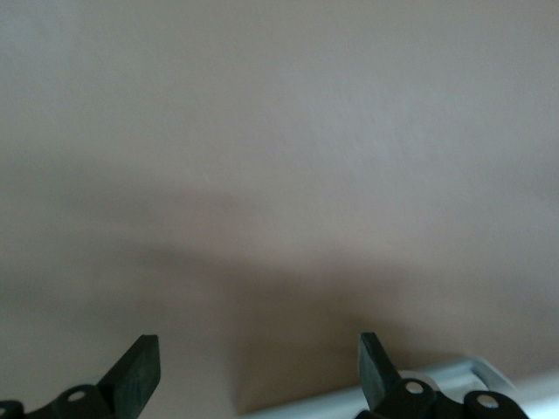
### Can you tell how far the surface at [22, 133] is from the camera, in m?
Approx. 0.297 m.

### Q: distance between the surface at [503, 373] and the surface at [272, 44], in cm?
Approx. 43.5 cm.

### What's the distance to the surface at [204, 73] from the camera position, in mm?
Approx. 299 mm.

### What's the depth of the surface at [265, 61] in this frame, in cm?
Approx. 30.1 cm.

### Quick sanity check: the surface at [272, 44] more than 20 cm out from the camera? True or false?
True.

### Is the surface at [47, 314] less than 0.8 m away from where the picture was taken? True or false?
True.

